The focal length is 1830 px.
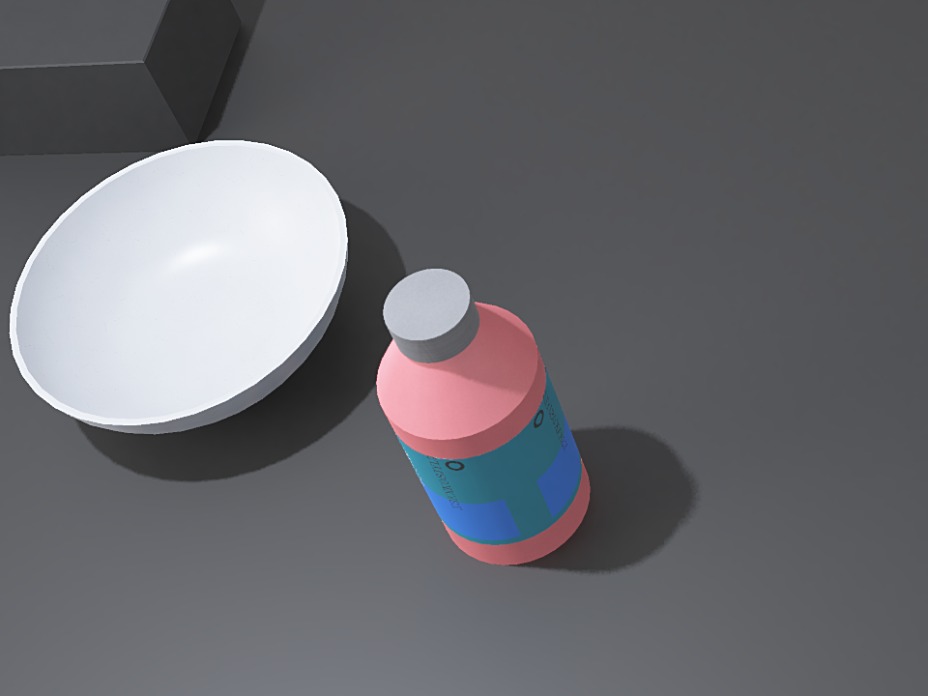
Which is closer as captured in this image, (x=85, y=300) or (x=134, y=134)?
(x=85, y=300)

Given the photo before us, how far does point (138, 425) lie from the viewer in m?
0.722

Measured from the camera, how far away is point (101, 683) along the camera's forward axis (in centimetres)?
70.6

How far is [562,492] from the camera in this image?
0.671m

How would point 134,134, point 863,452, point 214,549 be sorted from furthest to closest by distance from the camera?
1. point 134,134
2. point 214,549
3. point 863,452

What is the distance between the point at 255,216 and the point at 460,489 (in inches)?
8.52

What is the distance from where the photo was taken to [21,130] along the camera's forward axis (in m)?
0.886

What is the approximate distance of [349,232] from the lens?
813mm

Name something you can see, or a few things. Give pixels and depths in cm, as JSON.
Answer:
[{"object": "bowl", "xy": [181, 288], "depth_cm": 81.4}]

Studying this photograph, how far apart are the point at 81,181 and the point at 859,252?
1.229 ft

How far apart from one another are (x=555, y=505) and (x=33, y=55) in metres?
0.351

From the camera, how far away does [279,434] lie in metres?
0.756

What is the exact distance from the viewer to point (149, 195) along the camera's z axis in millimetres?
818

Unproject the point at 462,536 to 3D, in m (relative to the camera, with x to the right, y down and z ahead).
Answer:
(-0.001, 0.070, 0.682)

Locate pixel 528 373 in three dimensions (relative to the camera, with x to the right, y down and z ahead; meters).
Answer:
(0.022, 0.009, 0.627)

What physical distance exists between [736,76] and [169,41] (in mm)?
260

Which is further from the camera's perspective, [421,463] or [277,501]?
[277,501]

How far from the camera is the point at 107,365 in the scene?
79.2 cm
